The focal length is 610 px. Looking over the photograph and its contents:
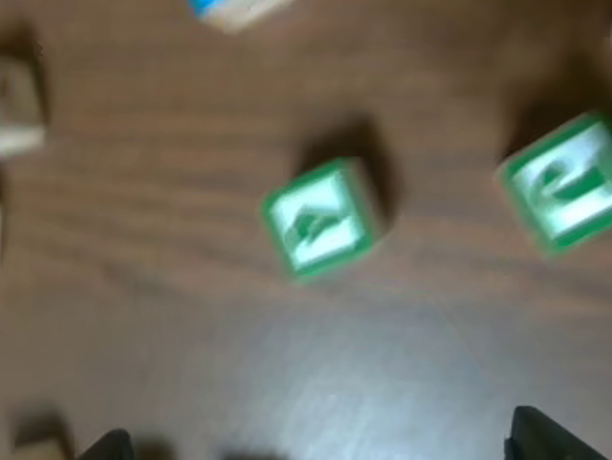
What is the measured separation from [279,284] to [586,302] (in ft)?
0.357

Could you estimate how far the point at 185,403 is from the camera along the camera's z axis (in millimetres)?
250

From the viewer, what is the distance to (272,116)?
0.738 ft

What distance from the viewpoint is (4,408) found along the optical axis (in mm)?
277

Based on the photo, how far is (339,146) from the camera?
8.62 inches

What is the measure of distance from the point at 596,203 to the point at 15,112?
21.0 centimetres

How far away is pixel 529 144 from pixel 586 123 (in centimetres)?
3.2

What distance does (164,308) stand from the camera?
0.247 metres

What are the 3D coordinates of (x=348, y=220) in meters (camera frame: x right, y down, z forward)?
(0.013, -0.003, 0.191)

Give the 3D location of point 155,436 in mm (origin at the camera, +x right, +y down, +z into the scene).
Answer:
(-65, 89, 256)

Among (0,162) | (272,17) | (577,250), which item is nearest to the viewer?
(577,250)

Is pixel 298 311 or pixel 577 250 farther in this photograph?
pixel 298 311

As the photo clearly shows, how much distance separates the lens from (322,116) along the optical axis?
0.721 feet

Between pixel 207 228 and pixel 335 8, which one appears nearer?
pixel 335 8

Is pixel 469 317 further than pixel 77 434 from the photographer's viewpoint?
No

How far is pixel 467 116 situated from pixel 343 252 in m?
0.064

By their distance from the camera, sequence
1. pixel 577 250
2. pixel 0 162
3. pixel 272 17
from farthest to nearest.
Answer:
pixel 0 162 → pixel 272 17 → pixel 577 250

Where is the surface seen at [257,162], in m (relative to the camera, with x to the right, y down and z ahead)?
(-0.018, -0.025, 0.229)

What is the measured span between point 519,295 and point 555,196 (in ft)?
0.155

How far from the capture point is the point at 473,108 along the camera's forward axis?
0.205 metres

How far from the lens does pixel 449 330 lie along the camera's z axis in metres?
0.215

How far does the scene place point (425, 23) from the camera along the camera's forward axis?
0.206 m

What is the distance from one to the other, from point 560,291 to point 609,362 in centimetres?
2.9
